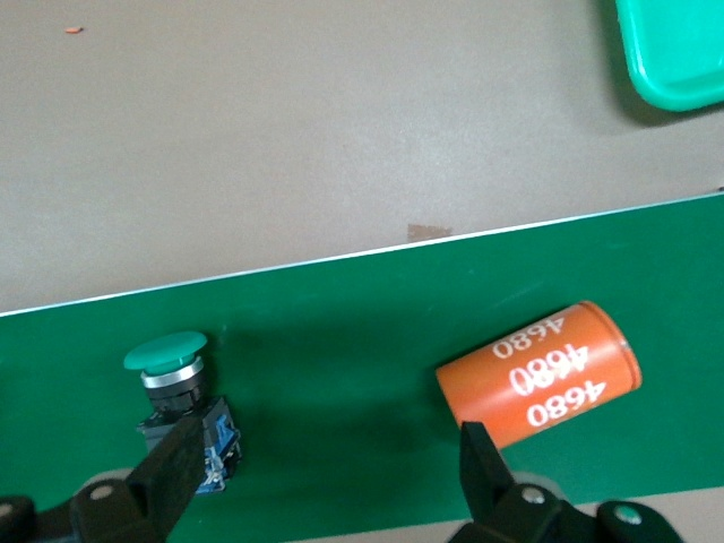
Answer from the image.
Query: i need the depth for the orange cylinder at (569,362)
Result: roughly 195 millimetres
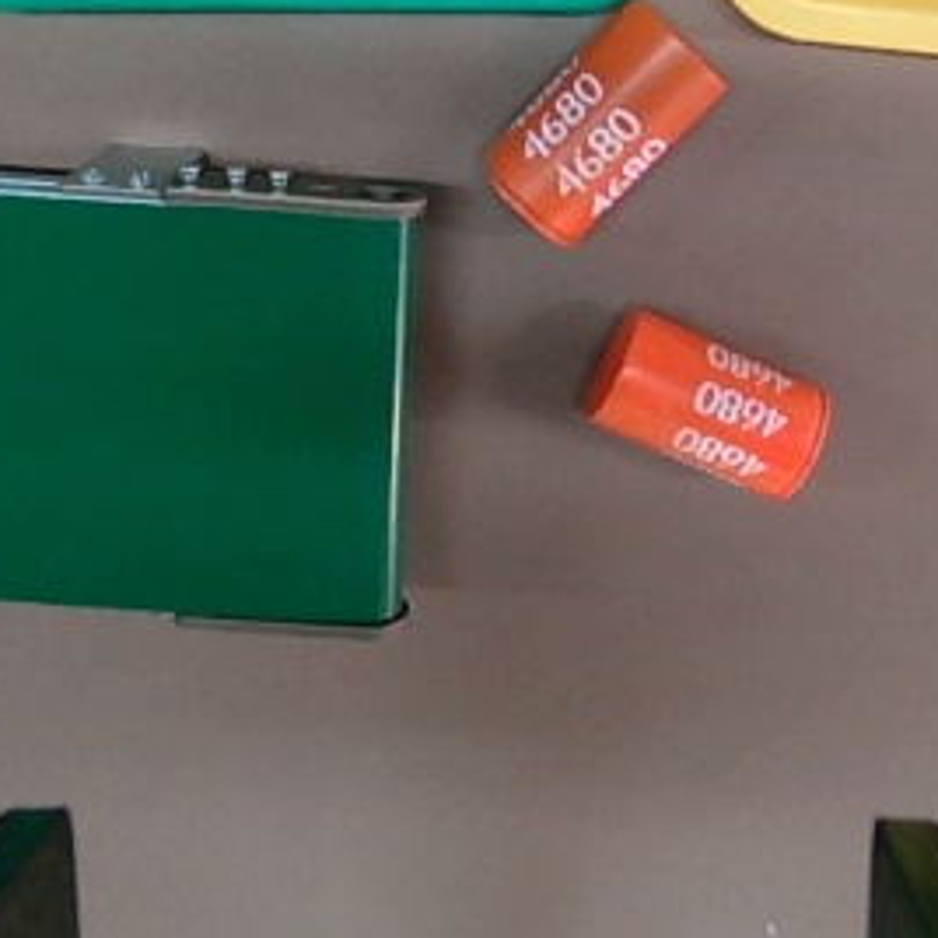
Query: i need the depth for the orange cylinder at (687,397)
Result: roughly 493 millimetres
